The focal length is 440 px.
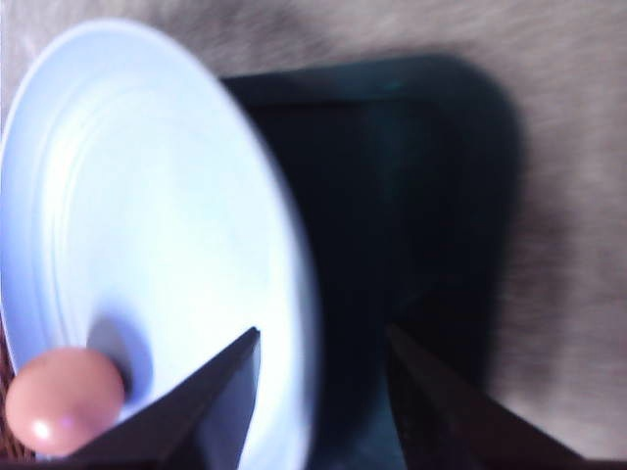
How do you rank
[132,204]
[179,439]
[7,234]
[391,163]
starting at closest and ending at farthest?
[179,439]
[391,163]
[132,204]
[7,234]

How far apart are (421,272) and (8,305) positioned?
0.215m

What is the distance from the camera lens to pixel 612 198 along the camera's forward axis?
9.9cm

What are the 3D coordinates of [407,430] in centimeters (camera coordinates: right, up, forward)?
(1.9, -4.5, 10.2)

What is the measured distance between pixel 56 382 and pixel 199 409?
0.471ft

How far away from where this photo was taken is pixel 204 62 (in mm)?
164

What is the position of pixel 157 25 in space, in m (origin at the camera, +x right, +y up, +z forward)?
(-0.066, 0.083, 0.179)

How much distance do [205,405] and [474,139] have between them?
85 mm

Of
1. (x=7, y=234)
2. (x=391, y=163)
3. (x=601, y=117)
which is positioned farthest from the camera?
(x=7, y=234)

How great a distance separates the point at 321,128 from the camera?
0.135 m

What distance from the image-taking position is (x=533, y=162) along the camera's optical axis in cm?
10.7

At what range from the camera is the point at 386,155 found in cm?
12.3

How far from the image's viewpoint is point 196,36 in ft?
0.546

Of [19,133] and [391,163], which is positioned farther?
[19,133]

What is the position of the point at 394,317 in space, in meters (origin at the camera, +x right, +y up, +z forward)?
(0.021, -0.024, 0.128)

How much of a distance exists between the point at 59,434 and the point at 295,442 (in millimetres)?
110

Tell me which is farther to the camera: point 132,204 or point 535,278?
point 132,204

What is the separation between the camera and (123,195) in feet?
0.617

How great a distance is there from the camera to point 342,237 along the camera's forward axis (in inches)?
5.34

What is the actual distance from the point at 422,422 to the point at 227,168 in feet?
0.325

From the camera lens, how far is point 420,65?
0.369 feet

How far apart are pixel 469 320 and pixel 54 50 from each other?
170mm

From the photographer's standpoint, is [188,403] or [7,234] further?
[7,234]
